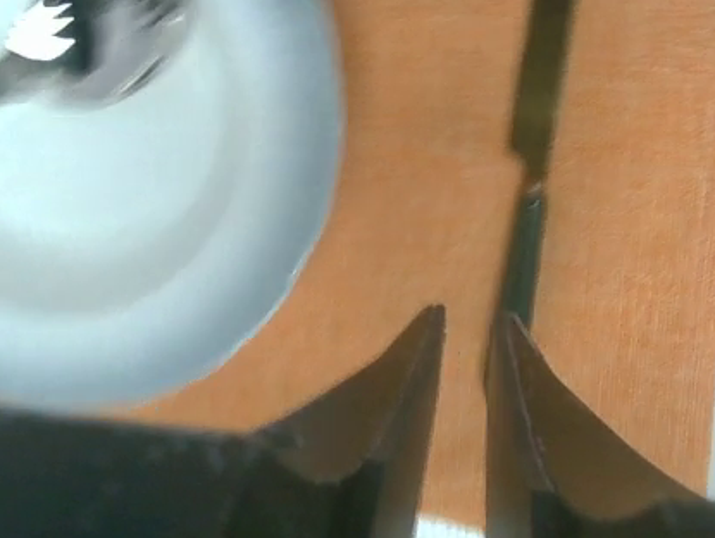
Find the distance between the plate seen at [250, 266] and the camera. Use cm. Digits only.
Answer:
23.0
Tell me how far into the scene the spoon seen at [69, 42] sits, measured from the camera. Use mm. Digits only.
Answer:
228
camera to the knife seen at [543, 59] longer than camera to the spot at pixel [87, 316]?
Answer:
no
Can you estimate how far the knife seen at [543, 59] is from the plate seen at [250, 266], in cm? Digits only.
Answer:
12.3
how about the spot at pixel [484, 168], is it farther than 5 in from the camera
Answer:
yes
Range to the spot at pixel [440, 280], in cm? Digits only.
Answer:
24.7
